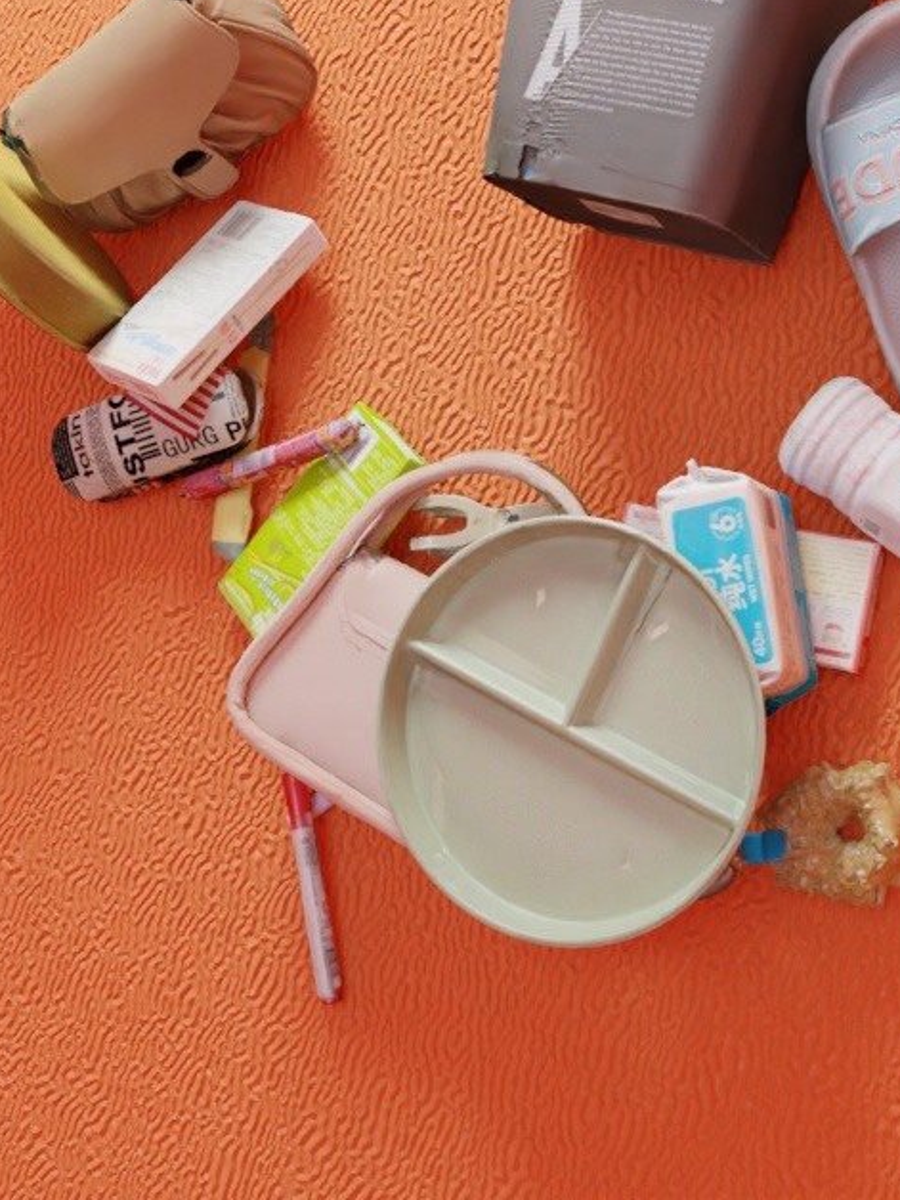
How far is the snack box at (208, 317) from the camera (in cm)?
115.7
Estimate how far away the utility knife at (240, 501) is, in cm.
118.2
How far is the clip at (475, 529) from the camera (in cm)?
109.9
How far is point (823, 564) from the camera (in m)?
1.014
